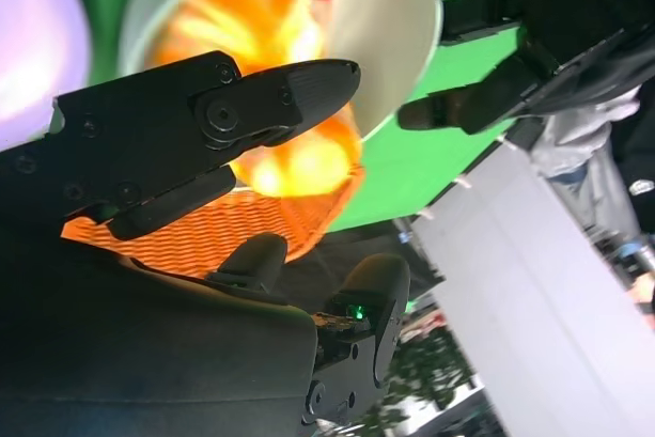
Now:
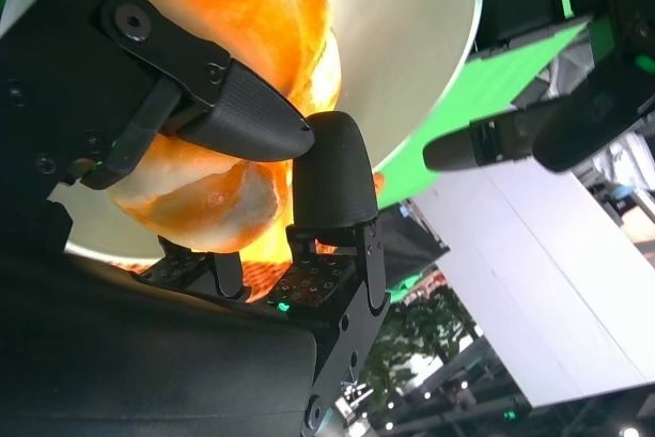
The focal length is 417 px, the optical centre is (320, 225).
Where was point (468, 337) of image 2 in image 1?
[466, 385]
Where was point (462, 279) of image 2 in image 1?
[461, 321]
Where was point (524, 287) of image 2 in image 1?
[522, 335]
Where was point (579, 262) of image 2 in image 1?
[579, 314]
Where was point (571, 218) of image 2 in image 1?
[573, 270]
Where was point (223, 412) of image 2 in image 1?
on the gripper
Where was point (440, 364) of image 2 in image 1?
[434, 412]
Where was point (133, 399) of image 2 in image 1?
on the gripper
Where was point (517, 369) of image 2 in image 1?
[510, 420]
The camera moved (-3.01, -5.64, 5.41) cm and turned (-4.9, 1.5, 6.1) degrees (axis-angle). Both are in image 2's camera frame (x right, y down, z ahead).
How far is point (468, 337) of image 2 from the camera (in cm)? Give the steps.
Same point in image 1: (466, 385)
Lens distortion: small
Without the rotation = (466, 385) rotated by (4.9, -1.5, -6.1) degrees = (464, 329)
Parallax in y = 329 - 337 = -8 px, too small to triangulate
Depth ~ 455.3 cm
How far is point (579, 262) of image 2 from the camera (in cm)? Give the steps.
Same point in image 1: (579, 314)
Lens distortion: small
Without the rotation = (579, 314) rotated by (4.9, -1.5, -6.1) degrees = (567, 250)
Parallax in x = 567 - 579 = -12 px
Pixels from centre = 567 - 320 = 247 px
Depth = (focal length * move right - pixels from centre * move ahead) / parallax = (417 * (-3.01) - 247 * 5.41) / (-12) = (-1255.17 - 1336.27) / (-12) = -2591.44 / (-12) = 216.0 cm
